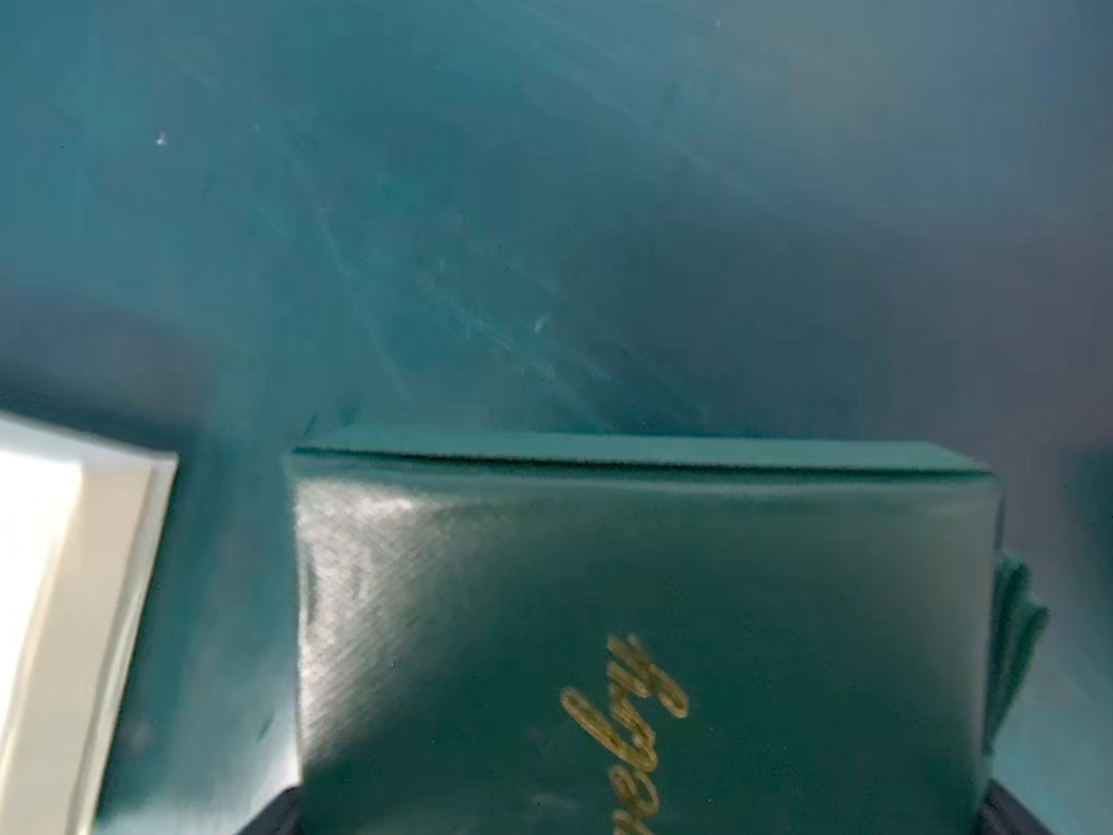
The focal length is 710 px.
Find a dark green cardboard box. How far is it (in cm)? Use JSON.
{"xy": [659, 664], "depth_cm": 8.1}
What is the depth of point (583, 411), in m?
0.160
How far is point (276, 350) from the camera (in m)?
0.162
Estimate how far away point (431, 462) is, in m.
0.082
